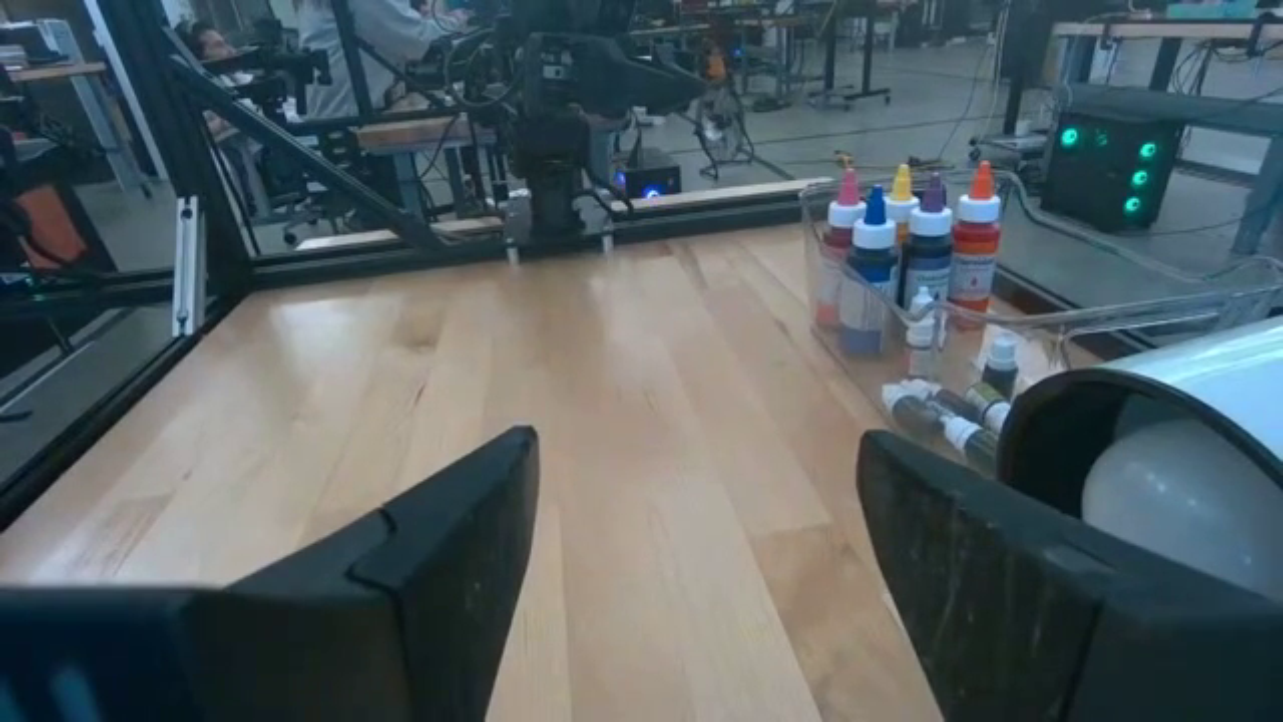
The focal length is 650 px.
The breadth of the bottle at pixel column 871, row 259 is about 1.3 inches.
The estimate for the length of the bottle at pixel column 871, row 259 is 4.2 inches.
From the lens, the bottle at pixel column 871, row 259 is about 17.3 inches away.
